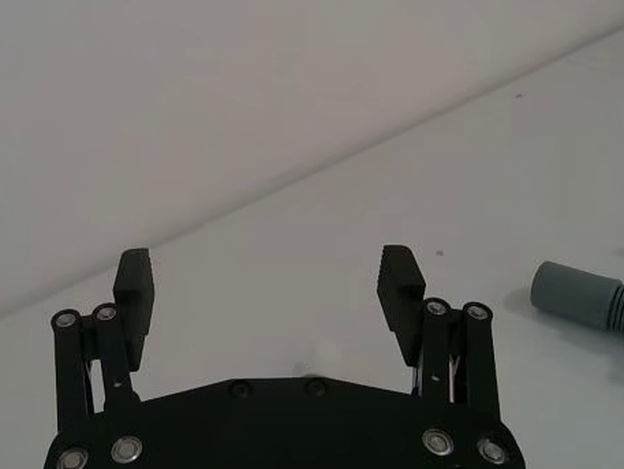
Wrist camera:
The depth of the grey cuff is 283 mm.
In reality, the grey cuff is 25 mm wide.
